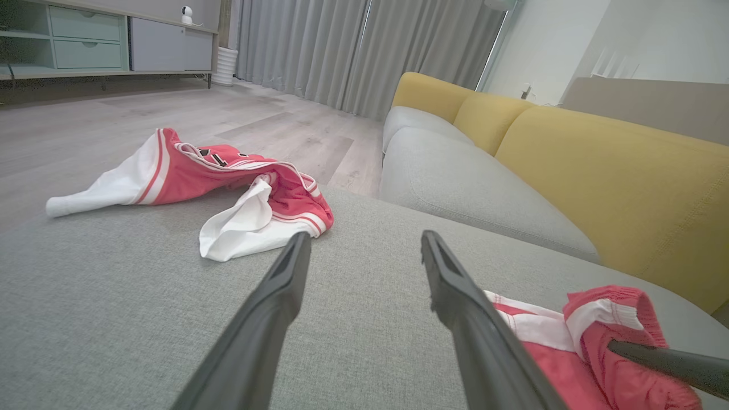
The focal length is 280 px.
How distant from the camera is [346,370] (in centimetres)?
20.6

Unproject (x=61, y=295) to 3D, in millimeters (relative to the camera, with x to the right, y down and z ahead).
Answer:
(-229, 59, 197)

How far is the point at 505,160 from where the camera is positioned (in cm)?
149.6

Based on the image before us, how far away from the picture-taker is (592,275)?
45.5cm

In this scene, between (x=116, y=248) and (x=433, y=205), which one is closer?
(x=116, y=248)

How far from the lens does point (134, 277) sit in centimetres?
22.5

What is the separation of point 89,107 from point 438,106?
102.77 inches

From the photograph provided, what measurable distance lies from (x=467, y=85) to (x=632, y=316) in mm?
3800

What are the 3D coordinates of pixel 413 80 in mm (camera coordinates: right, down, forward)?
(480, -1346, 2702)

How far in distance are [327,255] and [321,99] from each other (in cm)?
373.4

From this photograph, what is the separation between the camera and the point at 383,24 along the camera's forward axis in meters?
3.216

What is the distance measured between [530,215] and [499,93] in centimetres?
239.3

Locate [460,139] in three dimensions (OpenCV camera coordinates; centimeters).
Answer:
(58.9, -48.2, 170.6)

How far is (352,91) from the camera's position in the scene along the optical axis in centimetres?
357.3

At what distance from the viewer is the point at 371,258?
32.0 cm

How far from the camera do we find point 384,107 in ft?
11.848

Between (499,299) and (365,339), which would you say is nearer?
(365,339)

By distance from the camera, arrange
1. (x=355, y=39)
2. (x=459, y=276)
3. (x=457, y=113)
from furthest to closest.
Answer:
(x=355, y=39), (x=457, y=113), (x=459, y=276)

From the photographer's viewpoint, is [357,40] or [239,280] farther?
[357,40]

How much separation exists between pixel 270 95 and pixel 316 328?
137.78 inches

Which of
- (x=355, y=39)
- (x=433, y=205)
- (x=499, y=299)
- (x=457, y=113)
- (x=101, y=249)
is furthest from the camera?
(x=355, y=39)

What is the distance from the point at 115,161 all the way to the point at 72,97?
0.963 meters

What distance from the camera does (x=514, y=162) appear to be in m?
1.390
